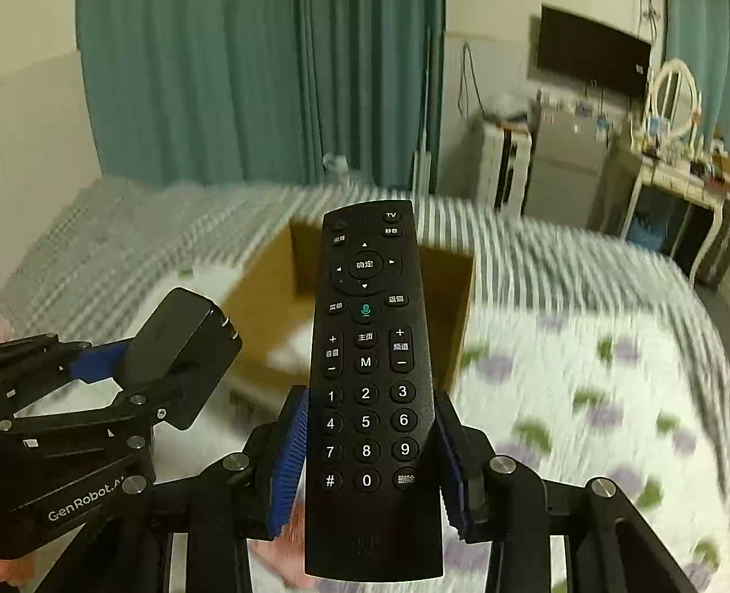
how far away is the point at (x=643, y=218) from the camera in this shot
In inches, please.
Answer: ~65.7 in
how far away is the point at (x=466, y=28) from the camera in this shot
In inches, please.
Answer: ~62.3 in
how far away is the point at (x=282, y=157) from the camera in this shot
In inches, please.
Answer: ~80.0 in
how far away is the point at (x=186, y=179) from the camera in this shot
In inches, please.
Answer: ~51.2 in
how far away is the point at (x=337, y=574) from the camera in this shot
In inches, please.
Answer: ~3.2 in
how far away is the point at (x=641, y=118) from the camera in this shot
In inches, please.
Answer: ~57.0 in
